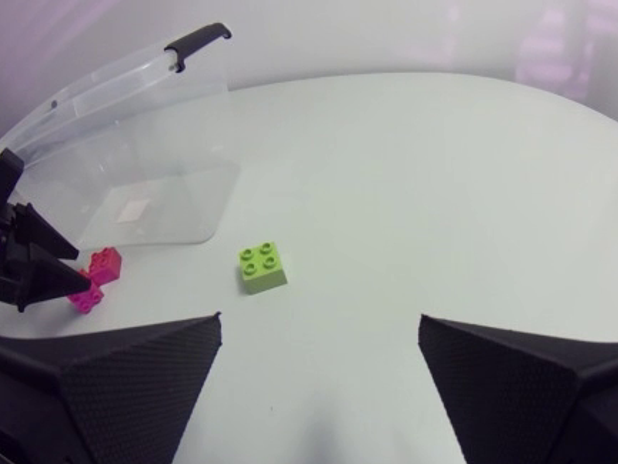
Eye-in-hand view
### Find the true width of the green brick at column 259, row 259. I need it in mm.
31 mm

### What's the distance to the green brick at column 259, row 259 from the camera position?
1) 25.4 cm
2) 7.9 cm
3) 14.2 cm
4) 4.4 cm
1) 25.4 cm

